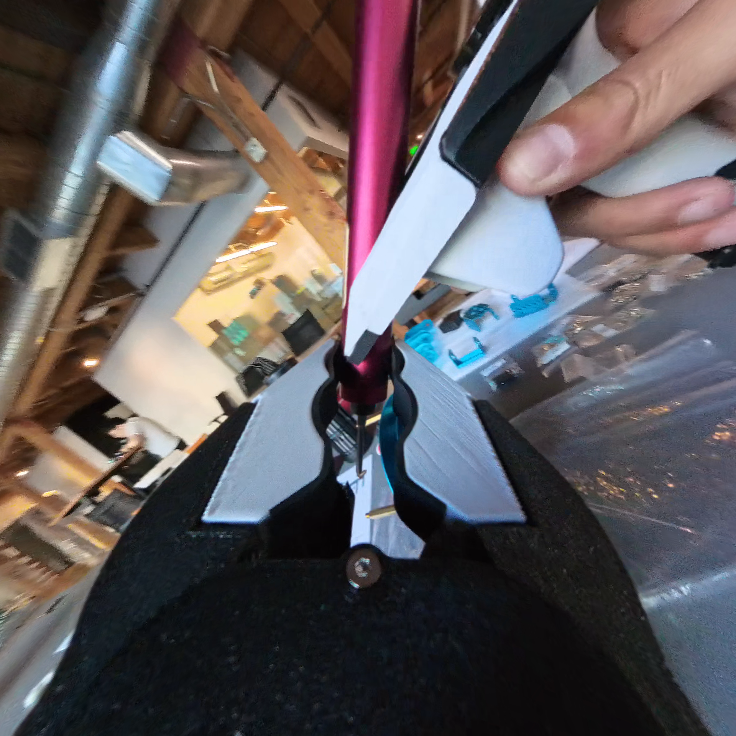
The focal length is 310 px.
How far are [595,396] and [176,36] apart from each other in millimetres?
3334

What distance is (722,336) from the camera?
221 millimetres

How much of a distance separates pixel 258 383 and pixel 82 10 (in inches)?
126.29

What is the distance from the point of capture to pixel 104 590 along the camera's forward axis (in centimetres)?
5.2

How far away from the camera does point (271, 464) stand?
0.074 m

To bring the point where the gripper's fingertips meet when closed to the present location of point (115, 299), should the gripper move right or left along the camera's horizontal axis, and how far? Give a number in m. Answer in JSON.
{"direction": "left", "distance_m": 3.731}

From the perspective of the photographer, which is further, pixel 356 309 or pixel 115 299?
pixel 115 299

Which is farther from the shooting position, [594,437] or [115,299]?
[115,299]

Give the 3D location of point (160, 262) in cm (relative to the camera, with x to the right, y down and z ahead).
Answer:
(-316.7, -162.0, 472.0)

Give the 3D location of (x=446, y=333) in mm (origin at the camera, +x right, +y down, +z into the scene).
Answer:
(151, -67, 596)

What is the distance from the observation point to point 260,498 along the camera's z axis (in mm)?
66

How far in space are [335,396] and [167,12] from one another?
3.011 metres

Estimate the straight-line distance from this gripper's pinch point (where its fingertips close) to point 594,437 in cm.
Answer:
19.6

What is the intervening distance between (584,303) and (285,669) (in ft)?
1.429

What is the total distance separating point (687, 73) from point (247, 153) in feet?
9.628

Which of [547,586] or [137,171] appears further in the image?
[137,171]

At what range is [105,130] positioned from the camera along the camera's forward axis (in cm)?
215.8

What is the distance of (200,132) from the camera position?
11.566 feet

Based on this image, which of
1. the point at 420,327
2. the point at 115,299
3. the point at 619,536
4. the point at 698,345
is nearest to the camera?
the point at 619,536

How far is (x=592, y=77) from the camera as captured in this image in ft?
0.283

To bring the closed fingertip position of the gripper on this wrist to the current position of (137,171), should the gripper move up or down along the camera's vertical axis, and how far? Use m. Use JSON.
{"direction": "up", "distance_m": 1.483}

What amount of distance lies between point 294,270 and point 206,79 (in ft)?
7.788

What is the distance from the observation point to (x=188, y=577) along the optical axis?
0.175ft

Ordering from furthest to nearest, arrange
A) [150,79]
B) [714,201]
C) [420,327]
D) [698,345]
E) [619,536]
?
[150,79], [420,327], [698,345], [619,536], [714,201]

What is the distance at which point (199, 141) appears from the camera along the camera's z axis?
3569 mm

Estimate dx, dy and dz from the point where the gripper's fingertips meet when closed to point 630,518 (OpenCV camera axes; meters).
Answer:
(0.151, 0.101, 0.026)

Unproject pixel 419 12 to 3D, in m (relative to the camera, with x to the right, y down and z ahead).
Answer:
(0.015, -0.108, 0.094)
